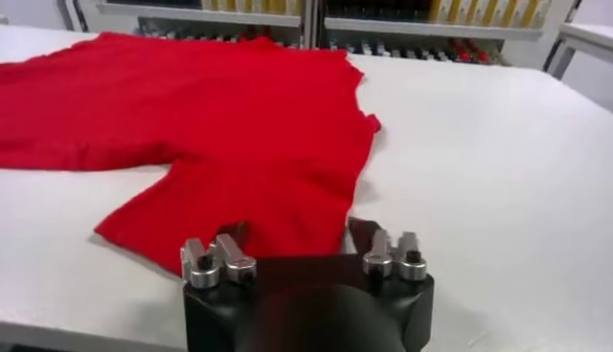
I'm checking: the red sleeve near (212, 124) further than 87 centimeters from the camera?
No
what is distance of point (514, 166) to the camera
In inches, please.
Around 13.3 inches
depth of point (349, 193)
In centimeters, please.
Around 27.3 centimeters
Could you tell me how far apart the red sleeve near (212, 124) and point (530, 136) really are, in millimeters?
Around 391 millimeters
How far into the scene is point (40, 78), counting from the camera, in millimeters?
Around 439 millimeters
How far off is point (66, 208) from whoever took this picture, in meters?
Around 0.254 meters
